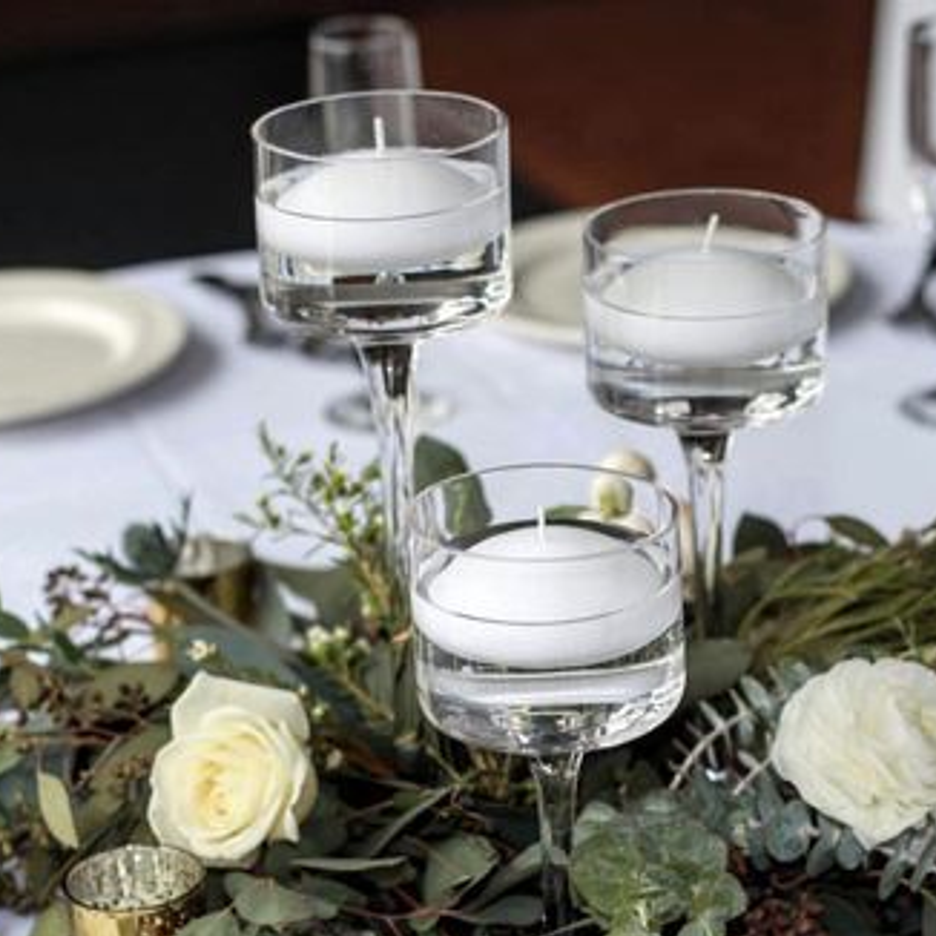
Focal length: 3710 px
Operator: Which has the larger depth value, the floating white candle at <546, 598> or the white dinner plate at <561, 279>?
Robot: The white dinner plate
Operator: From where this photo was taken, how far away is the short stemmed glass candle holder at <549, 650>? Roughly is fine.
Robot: Around 124 cm
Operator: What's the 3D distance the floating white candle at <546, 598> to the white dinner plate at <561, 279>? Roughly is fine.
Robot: Around 80 cm
